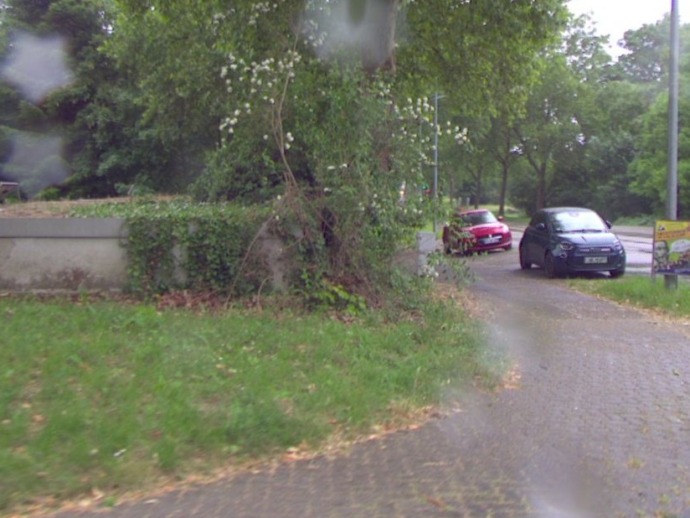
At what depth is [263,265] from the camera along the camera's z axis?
31.9 ft

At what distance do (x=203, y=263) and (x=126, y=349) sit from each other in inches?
117

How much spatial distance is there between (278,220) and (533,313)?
4171 millimetres

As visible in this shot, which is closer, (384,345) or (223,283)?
(384,345)

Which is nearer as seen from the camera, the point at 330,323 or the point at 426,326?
the point at 330,323

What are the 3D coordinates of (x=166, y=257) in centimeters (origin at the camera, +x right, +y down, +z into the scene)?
(-209, -2, 964)

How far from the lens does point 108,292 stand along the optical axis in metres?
9.55

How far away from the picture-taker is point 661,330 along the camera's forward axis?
10.4 meters

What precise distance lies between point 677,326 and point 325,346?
5543 mm

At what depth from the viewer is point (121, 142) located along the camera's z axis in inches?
1405

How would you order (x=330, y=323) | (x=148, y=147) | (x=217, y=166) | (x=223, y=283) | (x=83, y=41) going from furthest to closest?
1. (x=83, y=41)
2. (x=148, y=147)
3. (x=217, y=166)
4. (x=223, y=283)
5. (x=330, y=323)

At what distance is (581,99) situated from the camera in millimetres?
69241

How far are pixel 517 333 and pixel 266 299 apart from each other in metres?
2.97

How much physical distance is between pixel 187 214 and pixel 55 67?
30.0 metres

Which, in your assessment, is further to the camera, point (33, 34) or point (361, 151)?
point (33, 34)

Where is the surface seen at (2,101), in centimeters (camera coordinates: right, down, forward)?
(-1577, -693, 3739)

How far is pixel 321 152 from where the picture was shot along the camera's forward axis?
10.6m

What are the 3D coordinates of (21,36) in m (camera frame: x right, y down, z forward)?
(-14.50, -9.57, 36.28)

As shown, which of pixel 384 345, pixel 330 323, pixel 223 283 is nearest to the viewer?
pixel 384 345

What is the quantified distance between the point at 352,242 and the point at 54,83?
30714 millimetres

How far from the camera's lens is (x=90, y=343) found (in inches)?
262

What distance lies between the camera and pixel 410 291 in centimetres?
1145

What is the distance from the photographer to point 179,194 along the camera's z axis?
500 inches
